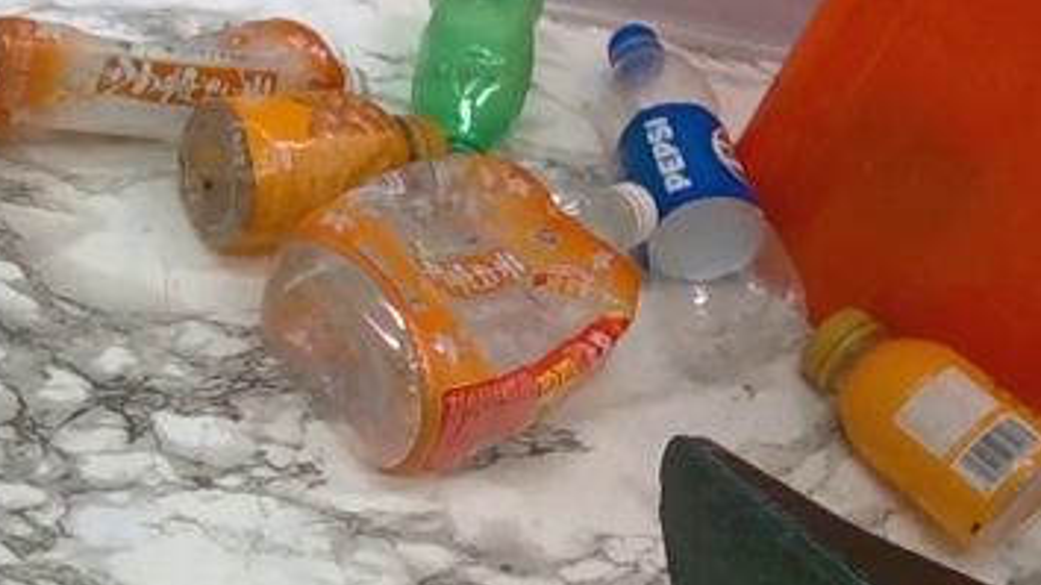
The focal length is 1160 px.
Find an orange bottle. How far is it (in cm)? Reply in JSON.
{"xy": [983, 463], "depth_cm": 47.8}
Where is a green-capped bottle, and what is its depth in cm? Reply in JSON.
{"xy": [471, 74], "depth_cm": 57.2}
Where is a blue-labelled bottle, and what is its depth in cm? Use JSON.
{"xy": [727, 286], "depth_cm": 54.0}
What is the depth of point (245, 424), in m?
0.452
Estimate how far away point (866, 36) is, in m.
0.517
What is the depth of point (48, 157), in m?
0.514
